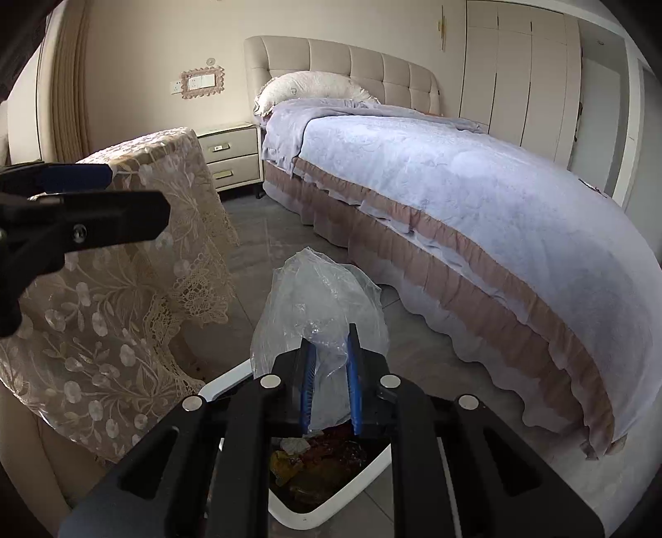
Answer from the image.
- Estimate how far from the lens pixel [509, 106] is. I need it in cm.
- Approximately 188.9 cm
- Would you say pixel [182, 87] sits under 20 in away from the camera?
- No
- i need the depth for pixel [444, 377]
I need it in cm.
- Approximately 58.0 cm
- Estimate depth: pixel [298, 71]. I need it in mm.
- Approximately 1214 mm
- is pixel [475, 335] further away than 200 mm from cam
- Yes
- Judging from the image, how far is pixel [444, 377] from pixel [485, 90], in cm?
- Approximately 324.0 cm
